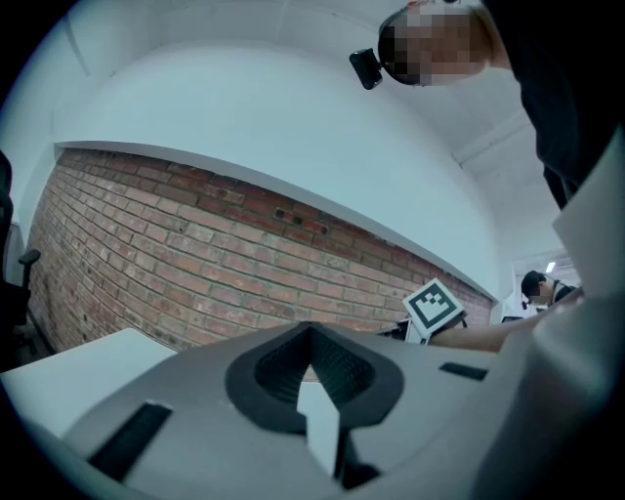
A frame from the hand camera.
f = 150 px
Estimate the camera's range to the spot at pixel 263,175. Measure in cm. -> 43.6 cm.
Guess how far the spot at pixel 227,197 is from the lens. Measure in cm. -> 51.5 cm.
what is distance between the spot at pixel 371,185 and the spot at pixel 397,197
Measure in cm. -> 15.6 cm.
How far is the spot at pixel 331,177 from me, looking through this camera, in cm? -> 49.6 cm.
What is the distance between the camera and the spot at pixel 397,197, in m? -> 0.595 m.
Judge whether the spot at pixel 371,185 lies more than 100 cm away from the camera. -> No.
